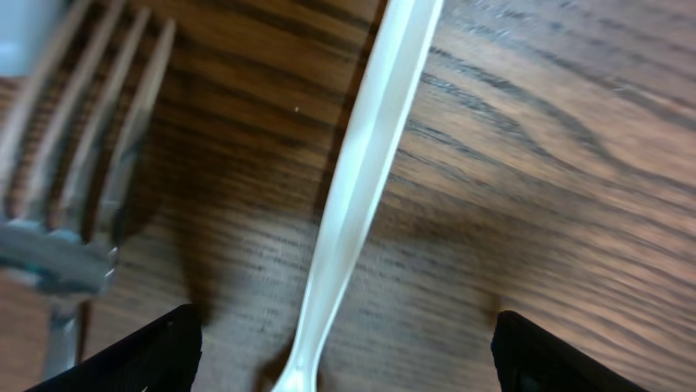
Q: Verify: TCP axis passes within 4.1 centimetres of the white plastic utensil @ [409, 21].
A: Nope
